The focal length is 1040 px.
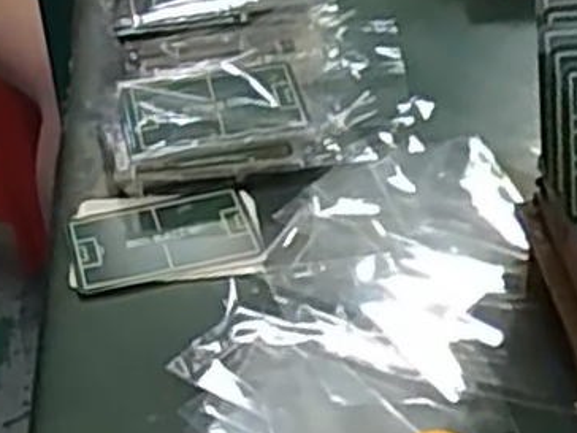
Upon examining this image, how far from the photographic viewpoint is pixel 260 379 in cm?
39.7

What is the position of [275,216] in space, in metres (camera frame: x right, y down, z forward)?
(-0.007, 0.000, 0.476)

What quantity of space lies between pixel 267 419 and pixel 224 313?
0.185 ft

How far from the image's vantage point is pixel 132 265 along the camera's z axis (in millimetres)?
458

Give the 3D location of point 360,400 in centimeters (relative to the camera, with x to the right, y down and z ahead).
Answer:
(2.6, 6.8, 38.7)

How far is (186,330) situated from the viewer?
41.9 centimetres

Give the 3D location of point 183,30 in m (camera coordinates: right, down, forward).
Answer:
(-0.055, -0.097, 0.542)

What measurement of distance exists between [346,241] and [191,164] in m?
0.088

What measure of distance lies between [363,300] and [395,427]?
65mm

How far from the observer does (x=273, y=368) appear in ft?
1.313

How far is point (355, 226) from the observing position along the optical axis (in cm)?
45.5

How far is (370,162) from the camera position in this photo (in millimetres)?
501

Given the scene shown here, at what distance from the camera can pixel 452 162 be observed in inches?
20.19

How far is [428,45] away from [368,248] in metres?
0.199

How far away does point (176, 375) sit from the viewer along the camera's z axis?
397mm

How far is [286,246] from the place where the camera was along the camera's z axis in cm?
45.4
